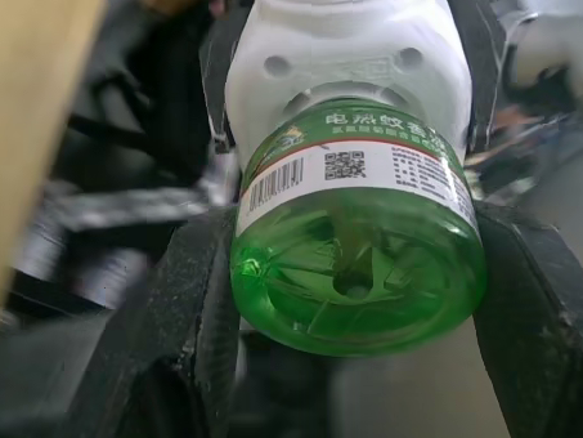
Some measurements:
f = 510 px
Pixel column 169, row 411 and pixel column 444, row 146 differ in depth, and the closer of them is pixel column 169, row 411.
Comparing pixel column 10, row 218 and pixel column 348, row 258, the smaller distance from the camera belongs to pixel column 348, row 258.
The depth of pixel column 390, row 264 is 8 centimetres.
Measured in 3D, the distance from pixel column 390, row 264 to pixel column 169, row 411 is 4 centimetres.
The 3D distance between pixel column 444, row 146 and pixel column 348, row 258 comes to 3 centimetres.
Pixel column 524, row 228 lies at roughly 7 centimetres from the camera.
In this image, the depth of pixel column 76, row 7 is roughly 51 centimetres.
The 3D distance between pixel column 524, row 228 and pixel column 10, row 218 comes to 34 centimetres.
